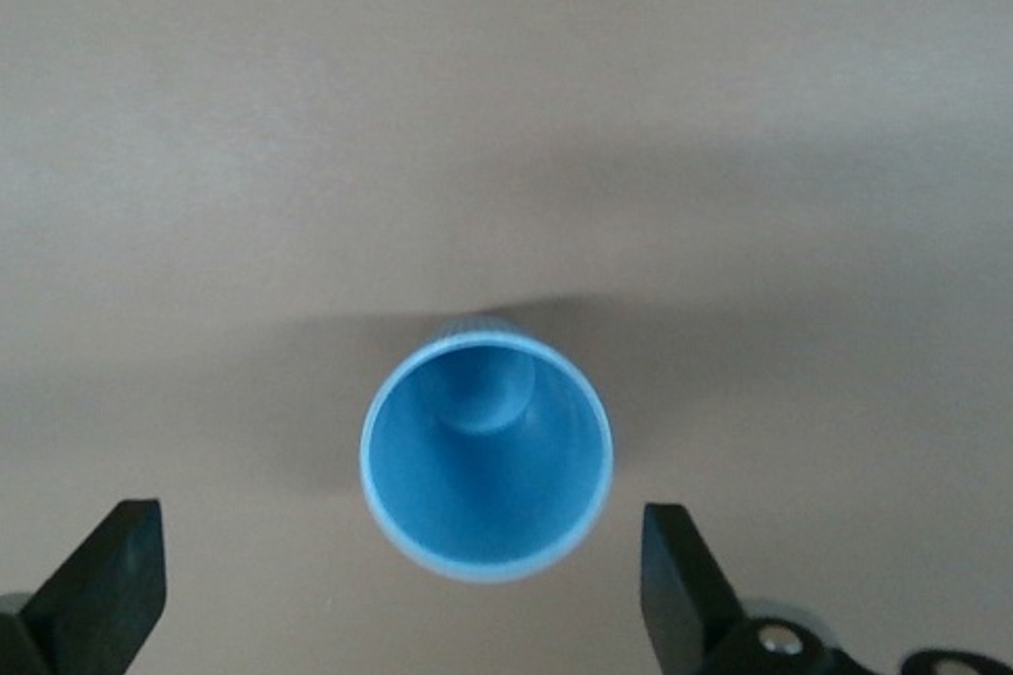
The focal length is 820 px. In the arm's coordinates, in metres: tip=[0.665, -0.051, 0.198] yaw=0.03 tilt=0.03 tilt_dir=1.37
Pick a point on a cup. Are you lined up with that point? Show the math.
Cup: pixel (483, 455)
Where the gripper would land: (428, 356)
Error right in the image ≈ 0.023 m
Error up in the image ≈ -0.042 m
Image right, in the arm's axes = (cos(yaw), sin(yaw)) = (cos(0.03), sin(0.03)) = (1.000, 0.030)
Image up, in the arm's axes = (-sin(yaw), cos(yaw)) = (-0.030, 1.000)
Move = error right × image right + error up × image up = 0.023 × (1.000, 0.030) + (-0.042) × (-0.030, 1.000) = (0.024, -0.041) m
Goal = tip + move = (0.665, -0.051) + (0.024, -0.041) = (0.689, -0.092) m
Length of the move = √(0.024² + (-0.041)²) = 0.048 m
Lined up (within 0.02 m)? 0.048 ≥ 0.02, so no
